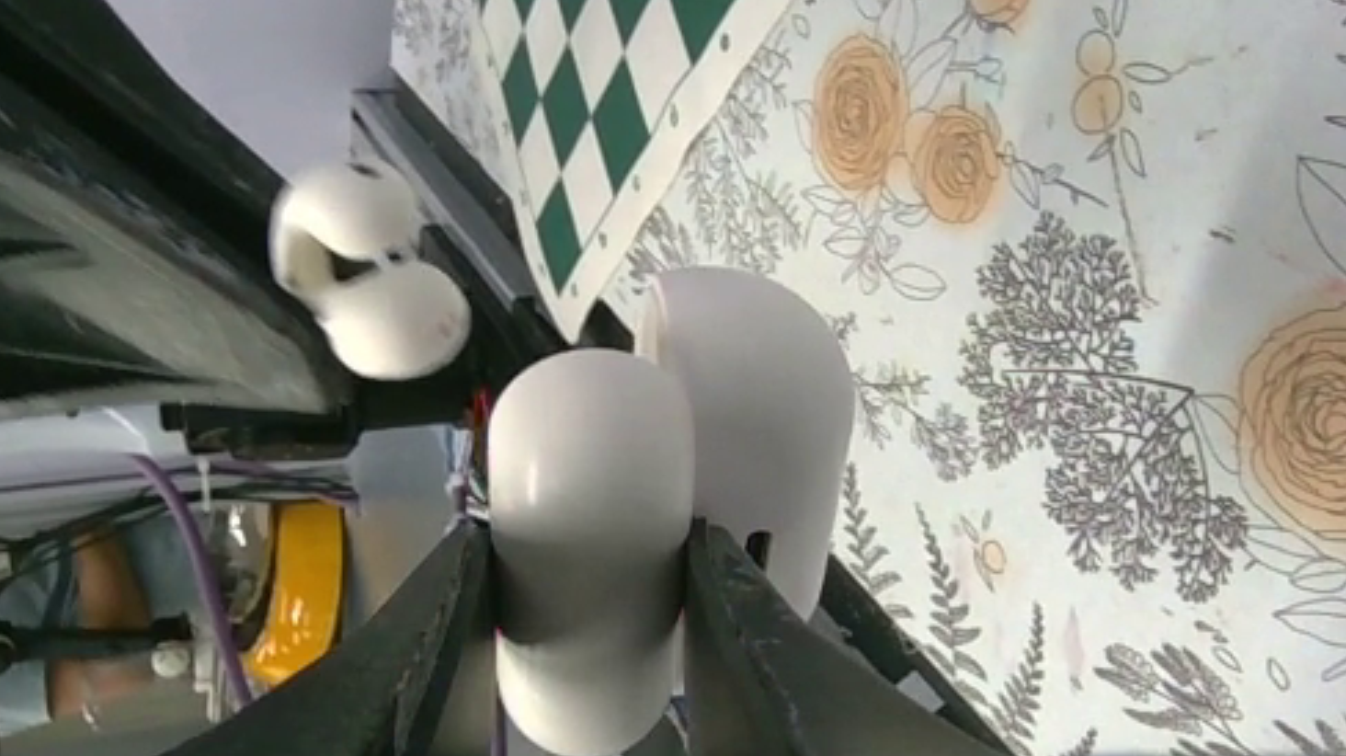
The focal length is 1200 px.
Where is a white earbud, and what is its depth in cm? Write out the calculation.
Pixel: (393, 313)
Opposite edges: (312, 171), (415, 376)
Span in the image = √((415 - 312)² + (376 - 171)²) = 229 px
Actual span ≈ 2.8 cm
Distance from the camera = focal length · actual span / span in the image = 1200 · 2.8 / 229 = 14.7 cm
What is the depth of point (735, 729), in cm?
8.4
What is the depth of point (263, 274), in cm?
14.9
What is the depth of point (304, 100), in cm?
81.4
